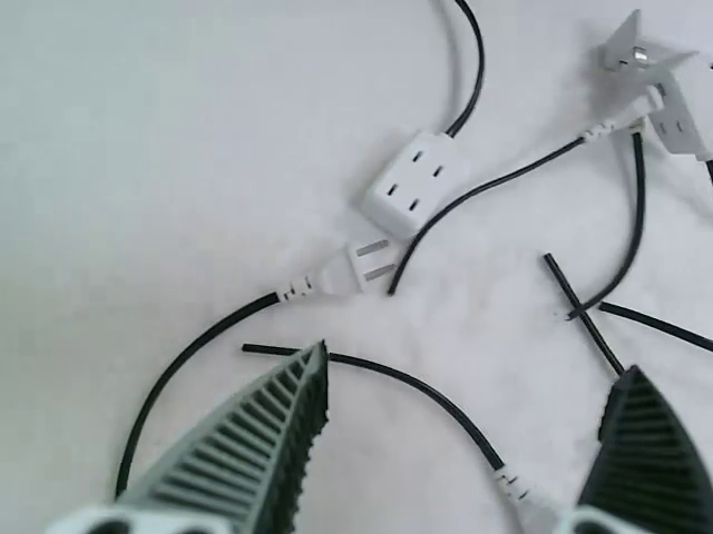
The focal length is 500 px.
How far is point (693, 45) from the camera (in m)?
0.302
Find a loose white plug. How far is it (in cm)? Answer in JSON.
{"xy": [360, 268], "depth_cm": 23.2}
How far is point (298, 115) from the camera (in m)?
0.258
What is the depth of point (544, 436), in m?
0.224
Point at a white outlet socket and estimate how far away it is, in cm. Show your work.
Position in the image: (411, 184)
Edge pixels: (378, 224), (454, 140)
Span in the image = √((454 - 378)² + (224 - 140)²) = 113 px
Physical span ≈ 5.7 cm
Distance from the camera = focal length × physical span / span in the image = 500 × 5.7 / 113 = 25.2 cm
